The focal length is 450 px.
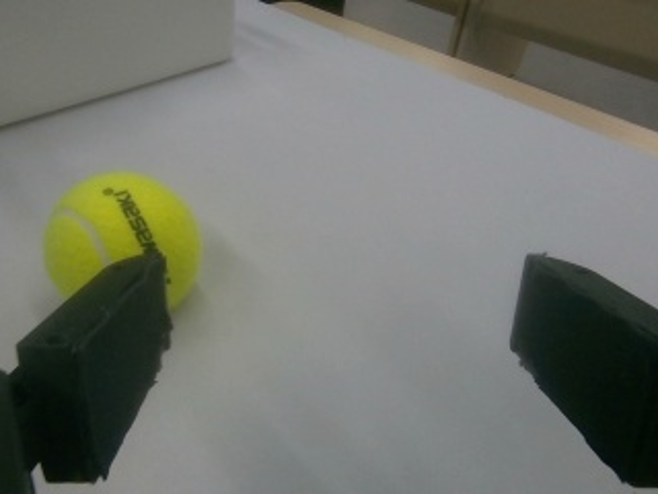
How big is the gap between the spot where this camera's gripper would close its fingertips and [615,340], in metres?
0.059

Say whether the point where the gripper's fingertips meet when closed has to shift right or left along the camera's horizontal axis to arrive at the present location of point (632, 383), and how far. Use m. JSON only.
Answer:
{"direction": "right", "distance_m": 0.045}

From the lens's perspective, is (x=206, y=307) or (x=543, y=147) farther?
(x=543, y=147)

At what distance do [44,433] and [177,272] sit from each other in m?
0.128

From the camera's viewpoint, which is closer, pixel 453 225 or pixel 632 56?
pixel 453 225

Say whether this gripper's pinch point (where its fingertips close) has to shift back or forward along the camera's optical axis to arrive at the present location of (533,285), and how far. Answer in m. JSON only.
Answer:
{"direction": "back", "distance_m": 0.021}

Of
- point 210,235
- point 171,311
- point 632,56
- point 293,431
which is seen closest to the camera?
point 293,431

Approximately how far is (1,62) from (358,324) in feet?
0.987

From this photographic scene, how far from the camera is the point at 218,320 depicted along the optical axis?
221 millimetres

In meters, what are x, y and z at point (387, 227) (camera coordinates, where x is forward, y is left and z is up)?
(0.281, -0.036, 0.012)

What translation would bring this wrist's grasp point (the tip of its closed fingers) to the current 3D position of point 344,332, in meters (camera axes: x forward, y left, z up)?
(0.111, -0.006, -0.036)

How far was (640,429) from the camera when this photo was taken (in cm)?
7.0

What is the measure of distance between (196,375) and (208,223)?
4.01 inches

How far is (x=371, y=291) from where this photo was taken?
0.800 feet

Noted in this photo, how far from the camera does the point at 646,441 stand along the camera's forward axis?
0.070m

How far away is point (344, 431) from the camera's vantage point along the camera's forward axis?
18.8 cm

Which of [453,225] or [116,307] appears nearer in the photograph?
[116,307]

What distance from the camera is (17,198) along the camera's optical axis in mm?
268

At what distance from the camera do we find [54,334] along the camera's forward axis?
0.205 ft

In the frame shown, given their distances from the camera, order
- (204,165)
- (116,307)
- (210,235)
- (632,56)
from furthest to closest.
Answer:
(632,56) → (204,165) → (210,235) → (116,307)

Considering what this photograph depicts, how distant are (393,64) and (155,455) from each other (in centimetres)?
41.4

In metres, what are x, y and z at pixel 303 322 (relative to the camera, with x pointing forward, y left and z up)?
(0.225, 0.013, -0.038)

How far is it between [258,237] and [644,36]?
1518mm

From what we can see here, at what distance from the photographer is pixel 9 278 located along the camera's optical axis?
225mm

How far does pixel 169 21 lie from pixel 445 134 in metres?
0.246

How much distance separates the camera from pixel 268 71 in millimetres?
426

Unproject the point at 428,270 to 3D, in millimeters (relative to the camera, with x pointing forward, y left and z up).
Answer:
(258, -56, -13)
